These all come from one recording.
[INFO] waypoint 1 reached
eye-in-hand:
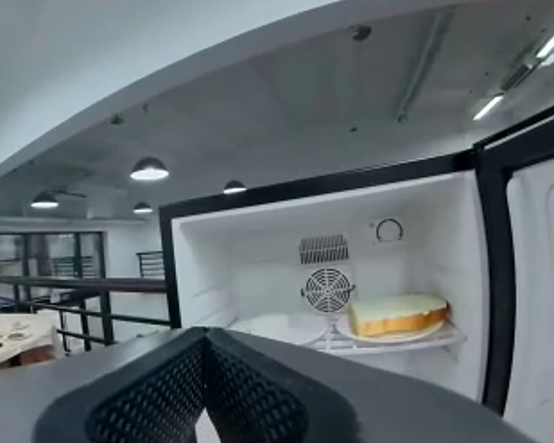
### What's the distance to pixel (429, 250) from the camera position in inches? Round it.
approximately 16 in

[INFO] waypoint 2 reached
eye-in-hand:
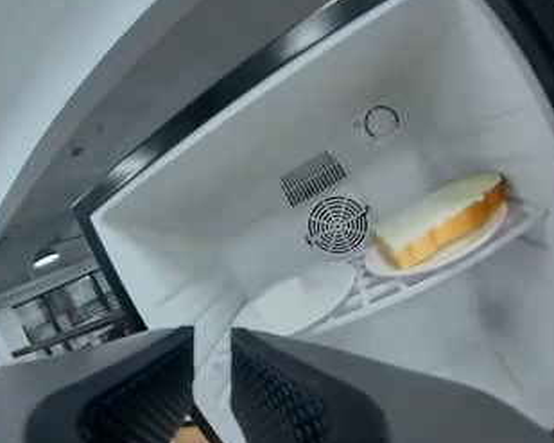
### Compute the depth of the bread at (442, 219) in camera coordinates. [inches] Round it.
approximately 9 in

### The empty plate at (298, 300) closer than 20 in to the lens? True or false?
true

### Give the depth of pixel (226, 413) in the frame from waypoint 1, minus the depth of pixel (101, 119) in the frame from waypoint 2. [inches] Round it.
-102 in

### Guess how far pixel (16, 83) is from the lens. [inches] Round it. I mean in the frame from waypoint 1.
approximately 68 in

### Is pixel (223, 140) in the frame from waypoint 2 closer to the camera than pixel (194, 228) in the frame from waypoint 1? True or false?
true

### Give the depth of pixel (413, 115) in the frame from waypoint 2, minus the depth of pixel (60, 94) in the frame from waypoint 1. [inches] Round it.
-48 in

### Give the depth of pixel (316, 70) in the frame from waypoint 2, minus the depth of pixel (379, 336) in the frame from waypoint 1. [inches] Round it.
-6 in

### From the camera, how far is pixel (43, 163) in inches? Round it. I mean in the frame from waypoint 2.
approximately 57 in

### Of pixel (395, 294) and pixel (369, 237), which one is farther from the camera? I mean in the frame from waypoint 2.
pixel (369, 237)

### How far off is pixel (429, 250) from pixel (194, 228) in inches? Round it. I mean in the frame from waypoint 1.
approximately 14 in

